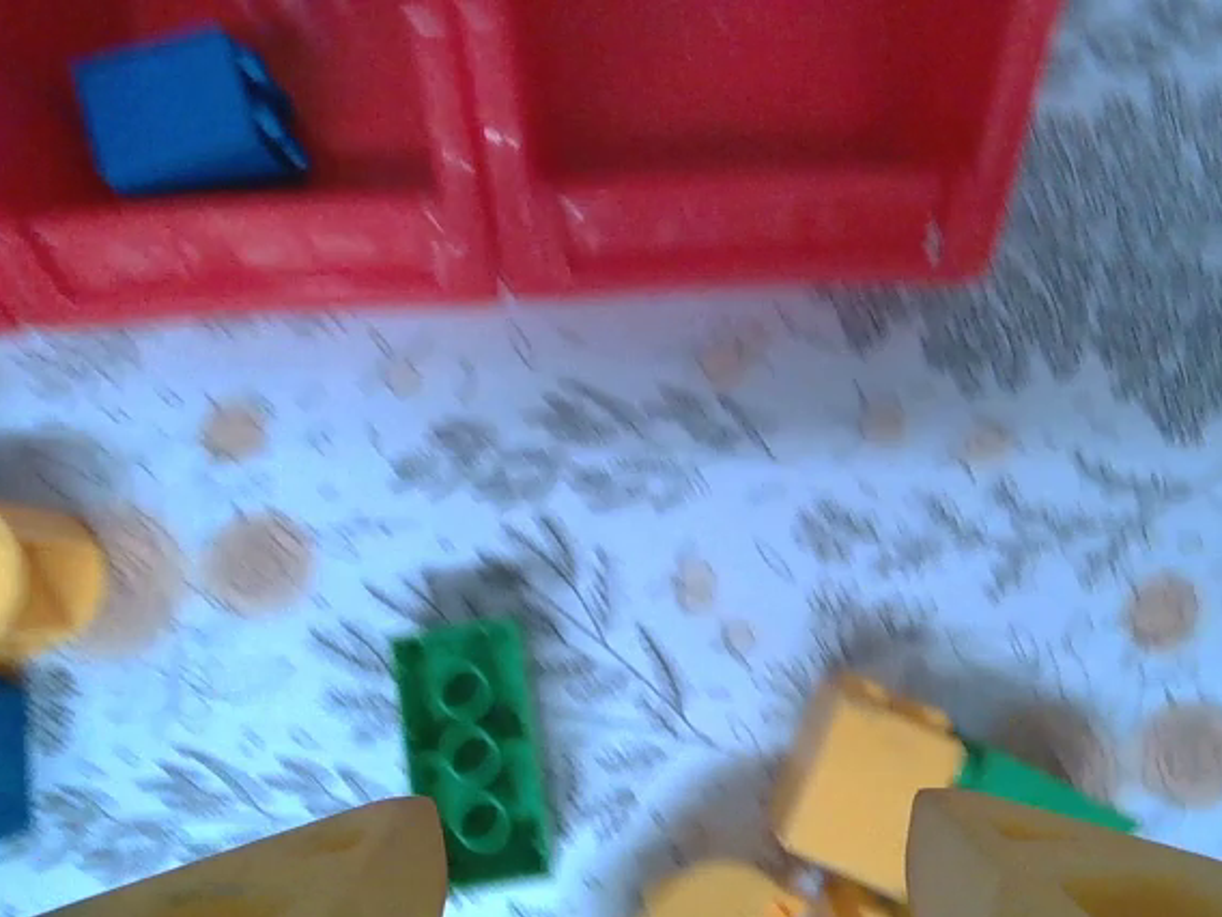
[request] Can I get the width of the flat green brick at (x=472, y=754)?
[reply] approx. 1.3 in
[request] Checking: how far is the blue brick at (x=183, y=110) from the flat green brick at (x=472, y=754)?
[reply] approx. 6.9 in
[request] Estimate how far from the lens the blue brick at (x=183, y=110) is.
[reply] approx. 8.1 in
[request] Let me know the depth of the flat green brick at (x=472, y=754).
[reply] approx. 8.1 in
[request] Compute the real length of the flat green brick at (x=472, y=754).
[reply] approx. 2.5 in
